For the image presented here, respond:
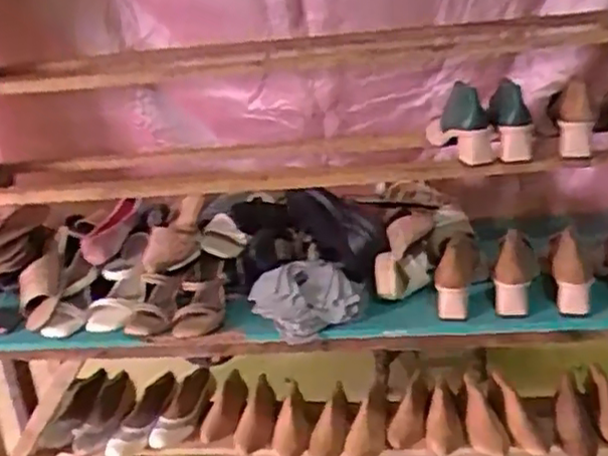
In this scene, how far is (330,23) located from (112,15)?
1.551 ft

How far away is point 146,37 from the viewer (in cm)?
144.4

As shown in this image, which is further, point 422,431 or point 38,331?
point 422,431

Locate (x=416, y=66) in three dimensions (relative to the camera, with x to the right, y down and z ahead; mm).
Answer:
(225, -322, 1385)

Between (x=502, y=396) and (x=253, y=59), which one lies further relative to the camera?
(x=502, y=396)

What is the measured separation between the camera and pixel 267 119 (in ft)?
5.21

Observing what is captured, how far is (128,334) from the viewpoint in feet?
4.21

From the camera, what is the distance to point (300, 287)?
1262 millimetres

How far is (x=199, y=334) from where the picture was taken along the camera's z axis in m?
1.25

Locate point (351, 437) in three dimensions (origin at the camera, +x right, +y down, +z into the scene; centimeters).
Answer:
(10.3, 45.8, 151.6)

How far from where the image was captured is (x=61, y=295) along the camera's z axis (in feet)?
4.51

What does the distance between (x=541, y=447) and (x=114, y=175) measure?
3.518 feet

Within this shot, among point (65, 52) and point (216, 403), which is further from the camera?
point (216, 403)

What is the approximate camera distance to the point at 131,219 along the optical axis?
149.1 centimetres

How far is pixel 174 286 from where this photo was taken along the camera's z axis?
1.31m

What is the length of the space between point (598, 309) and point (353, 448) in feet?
1.94

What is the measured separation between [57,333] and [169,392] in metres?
0.45

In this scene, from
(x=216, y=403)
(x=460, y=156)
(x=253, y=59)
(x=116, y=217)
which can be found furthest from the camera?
(x=216, y=403)

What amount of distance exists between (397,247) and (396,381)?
886 millimetres

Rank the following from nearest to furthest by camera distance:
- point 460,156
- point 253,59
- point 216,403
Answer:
point 253,59 < point 460,156 < point 216,403

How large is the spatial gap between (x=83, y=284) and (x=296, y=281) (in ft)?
1.50

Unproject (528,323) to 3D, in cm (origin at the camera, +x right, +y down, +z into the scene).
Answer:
(38.5, 16.5, 119.0)

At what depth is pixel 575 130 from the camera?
1207 millimetres
